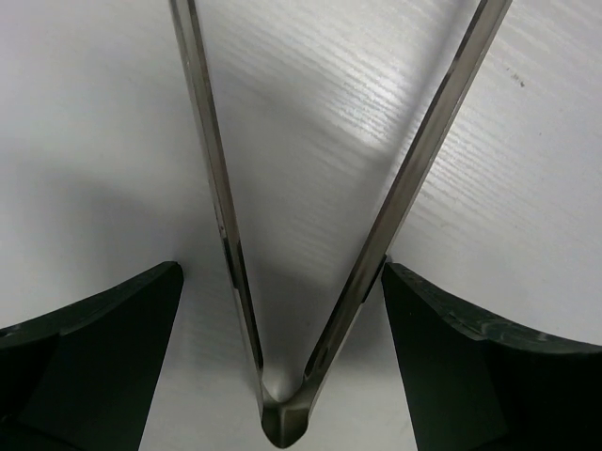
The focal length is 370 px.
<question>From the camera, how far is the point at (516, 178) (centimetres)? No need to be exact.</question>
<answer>14</answer>
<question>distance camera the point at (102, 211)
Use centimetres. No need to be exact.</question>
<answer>15</answer>
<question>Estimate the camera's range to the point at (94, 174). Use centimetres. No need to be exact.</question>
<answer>14</answer>
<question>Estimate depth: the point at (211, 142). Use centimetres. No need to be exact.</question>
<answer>14</answer>
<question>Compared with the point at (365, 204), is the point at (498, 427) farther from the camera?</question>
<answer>nope</answer>
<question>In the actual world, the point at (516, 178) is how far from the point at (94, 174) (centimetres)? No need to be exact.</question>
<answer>16</answer>
